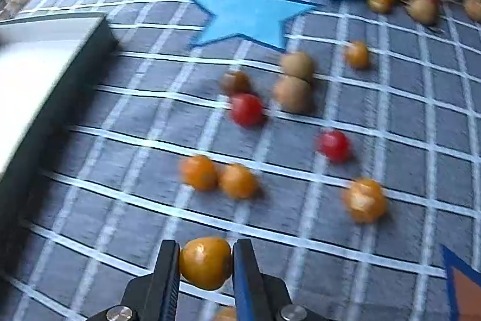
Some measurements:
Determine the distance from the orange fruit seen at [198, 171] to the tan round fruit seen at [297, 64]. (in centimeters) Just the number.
10.4
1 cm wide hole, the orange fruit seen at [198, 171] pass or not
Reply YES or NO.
NO.
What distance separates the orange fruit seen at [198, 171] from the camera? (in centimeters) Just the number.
20.0
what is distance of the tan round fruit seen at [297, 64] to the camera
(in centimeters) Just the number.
22.1
